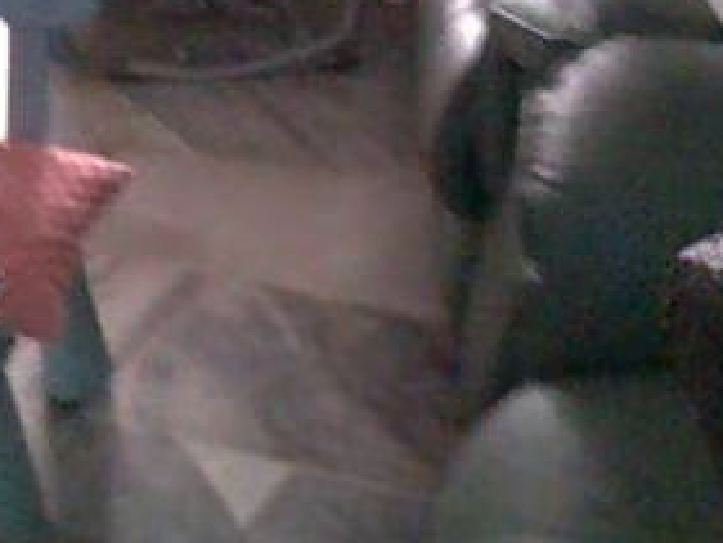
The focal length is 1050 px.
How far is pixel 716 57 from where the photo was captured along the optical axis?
655 millimetres

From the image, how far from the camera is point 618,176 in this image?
589mm

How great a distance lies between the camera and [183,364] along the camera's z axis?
117.9cm

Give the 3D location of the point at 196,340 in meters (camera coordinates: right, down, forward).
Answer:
(-0.191, 0.079, 1.214)

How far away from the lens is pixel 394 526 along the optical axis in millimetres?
1024

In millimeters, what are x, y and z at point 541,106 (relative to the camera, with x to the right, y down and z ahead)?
(113, -105, 677)

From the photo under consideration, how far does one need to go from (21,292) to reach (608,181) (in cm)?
43.7

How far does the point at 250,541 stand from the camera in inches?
38.90

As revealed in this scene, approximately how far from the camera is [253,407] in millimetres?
1132

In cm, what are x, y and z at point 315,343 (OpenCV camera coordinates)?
(-5.5, 8.2, 123.1)

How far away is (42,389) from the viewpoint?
3.643 feet

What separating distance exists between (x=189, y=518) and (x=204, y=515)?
0.59 inches

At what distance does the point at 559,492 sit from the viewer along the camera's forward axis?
539 mm

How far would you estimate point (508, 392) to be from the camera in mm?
647
